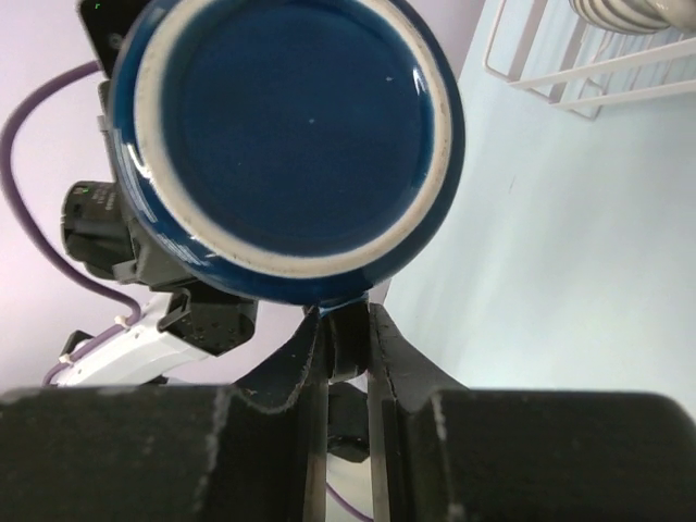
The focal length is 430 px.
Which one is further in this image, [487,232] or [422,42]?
[487,232]

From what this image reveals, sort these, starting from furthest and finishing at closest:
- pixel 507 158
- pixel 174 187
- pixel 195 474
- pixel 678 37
1. pixel 507 158
2. pixel 678 37
3. pixel 174 187
4. pixel 195 474

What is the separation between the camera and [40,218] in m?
0.667

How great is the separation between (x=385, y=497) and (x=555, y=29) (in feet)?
1.973

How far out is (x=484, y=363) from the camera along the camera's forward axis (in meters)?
0.493

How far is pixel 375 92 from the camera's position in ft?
0.375

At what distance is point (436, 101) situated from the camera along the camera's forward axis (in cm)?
11.4

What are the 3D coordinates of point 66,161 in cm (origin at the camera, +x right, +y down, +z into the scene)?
(-44.7, -15.9, 65.7)

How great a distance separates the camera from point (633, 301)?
1.115 ft

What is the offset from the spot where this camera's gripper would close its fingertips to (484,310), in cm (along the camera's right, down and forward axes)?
(16.1, 4.1, 36.7)

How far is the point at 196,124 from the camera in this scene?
0.345 feet

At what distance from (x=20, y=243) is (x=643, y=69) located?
0.857 meters

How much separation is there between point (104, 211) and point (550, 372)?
395mm

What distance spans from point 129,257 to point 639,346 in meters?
0.382

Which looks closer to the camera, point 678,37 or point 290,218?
point 290,218

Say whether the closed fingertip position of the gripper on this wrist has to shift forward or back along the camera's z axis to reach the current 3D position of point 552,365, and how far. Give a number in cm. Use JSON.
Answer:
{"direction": "forward", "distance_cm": 25.0}

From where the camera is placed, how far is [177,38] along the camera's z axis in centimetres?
10.2

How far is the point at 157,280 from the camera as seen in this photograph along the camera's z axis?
0.954ft

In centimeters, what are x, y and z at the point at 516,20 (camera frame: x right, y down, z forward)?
(23.3, -34.8, 60.2)

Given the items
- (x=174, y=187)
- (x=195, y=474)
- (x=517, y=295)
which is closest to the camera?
(x=195, y=474)

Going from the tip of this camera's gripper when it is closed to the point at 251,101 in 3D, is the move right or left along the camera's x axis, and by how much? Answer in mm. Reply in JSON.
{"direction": "left", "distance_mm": 25}

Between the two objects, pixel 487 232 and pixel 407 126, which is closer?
pixel 407 126

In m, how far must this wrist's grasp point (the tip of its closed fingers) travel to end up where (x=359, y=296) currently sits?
0.030

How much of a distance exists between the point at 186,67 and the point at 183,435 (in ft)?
0.326

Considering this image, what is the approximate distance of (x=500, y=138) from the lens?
571 millimetres

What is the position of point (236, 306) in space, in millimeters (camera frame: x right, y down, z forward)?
(-89, 33, 325)

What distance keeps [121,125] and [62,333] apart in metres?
0.778
